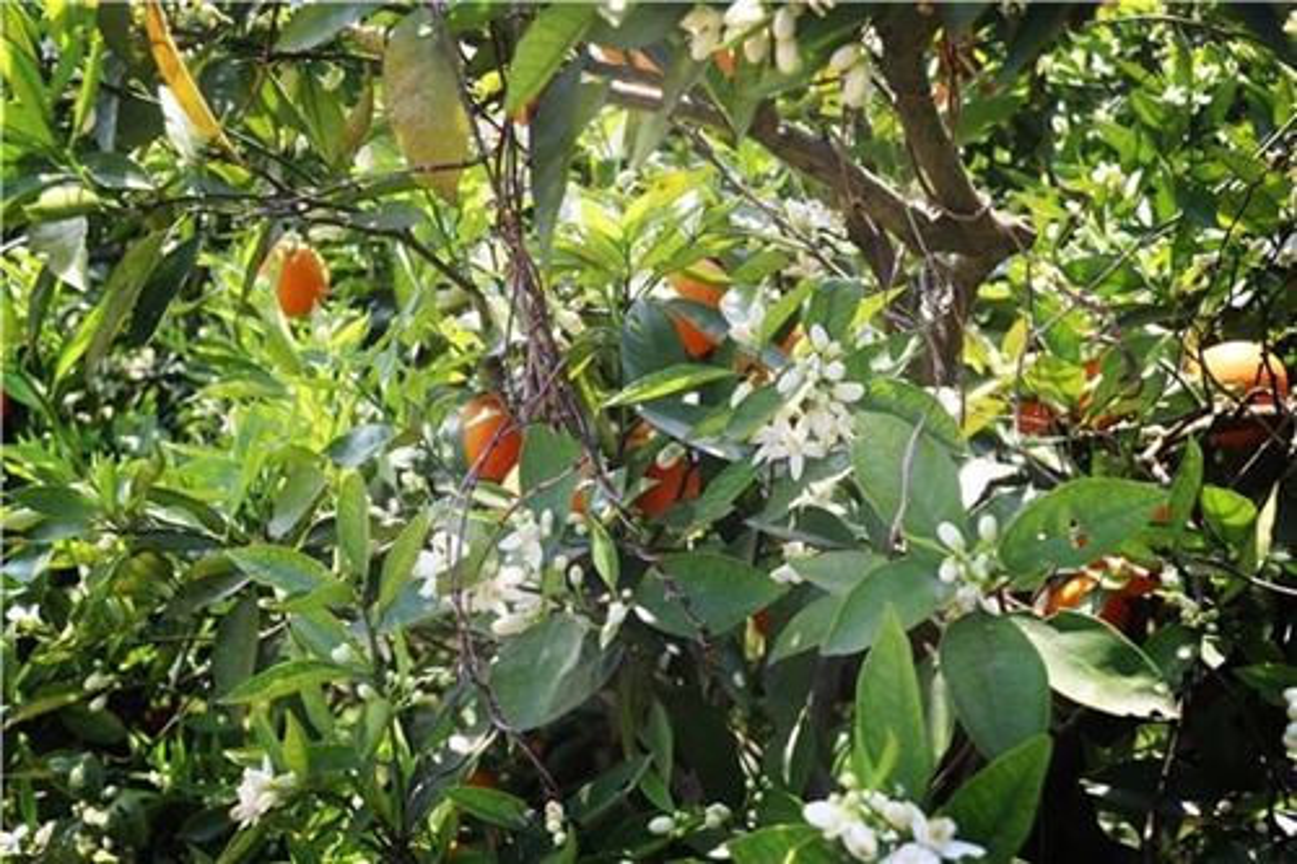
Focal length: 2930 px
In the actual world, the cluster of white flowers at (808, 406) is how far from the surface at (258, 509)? roughly 0.42 m
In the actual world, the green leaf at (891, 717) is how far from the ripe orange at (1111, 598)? roughly 0.47 m
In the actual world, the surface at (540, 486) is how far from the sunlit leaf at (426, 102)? roughly 0.21 m
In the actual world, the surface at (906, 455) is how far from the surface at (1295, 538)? roughly 0.42 m
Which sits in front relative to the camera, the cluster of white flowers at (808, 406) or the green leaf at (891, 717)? The nearer one is the green leaf.
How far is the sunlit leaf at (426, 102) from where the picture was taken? Somewhere near 1.40 m.
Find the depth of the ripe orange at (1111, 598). About 1.68 m from the camera.
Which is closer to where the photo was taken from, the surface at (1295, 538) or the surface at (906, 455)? The surface at (906, 455) is closer.
